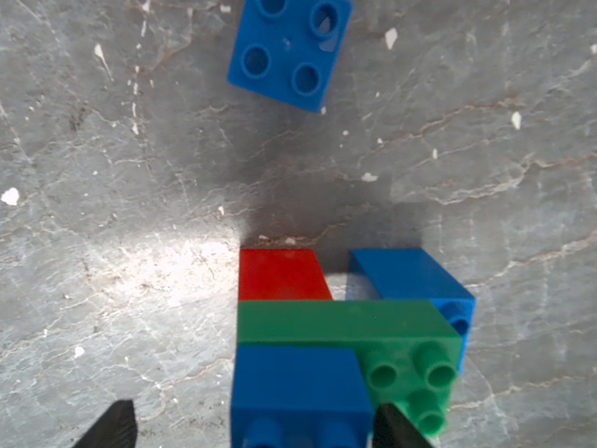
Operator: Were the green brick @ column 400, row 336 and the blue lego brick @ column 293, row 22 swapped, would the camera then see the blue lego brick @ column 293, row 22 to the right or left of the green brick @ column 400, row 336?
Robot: Right
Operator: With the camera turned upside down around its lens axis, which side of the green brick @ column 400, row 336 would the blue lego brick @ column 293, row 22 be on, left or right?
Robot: Right
